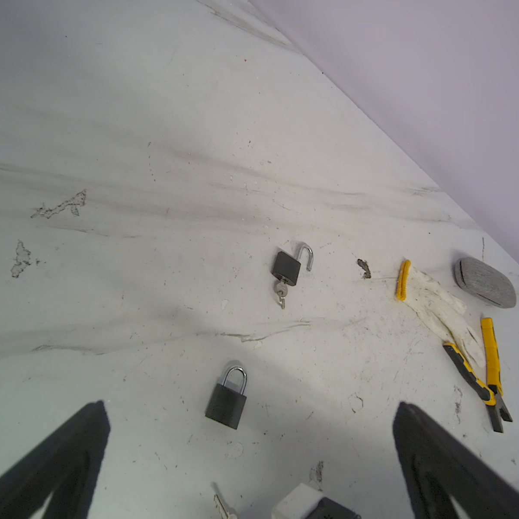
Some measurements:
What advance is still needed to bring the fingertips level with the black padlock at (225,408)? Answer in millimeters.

121 mm

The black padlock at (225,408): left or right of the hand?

Left

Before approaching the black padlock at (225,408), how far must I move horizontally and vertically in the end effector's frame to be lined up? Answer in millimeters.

Left 24 mm / down 151 mm

